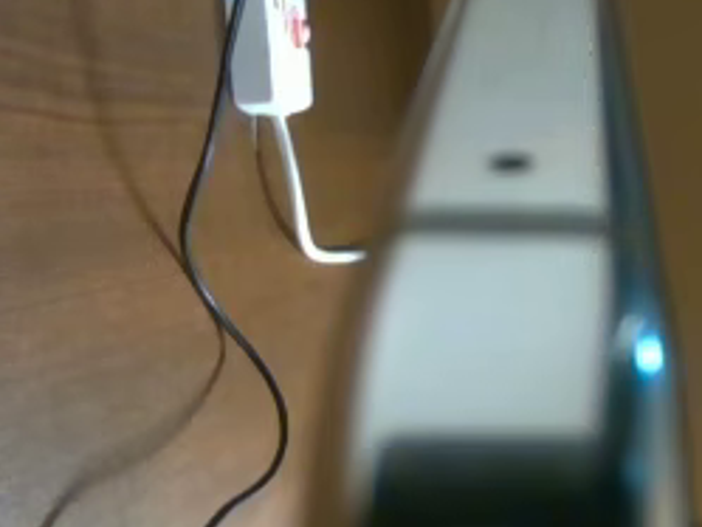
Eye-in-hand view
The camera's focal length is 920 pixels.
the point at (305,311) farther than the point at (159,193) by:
15.2 centimetres.
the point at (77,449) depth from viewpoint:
40.9 centimetres.
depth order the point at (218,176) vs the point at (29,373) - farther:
The point at (218,176).
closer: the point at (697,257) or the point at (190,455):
The point at (190,455).
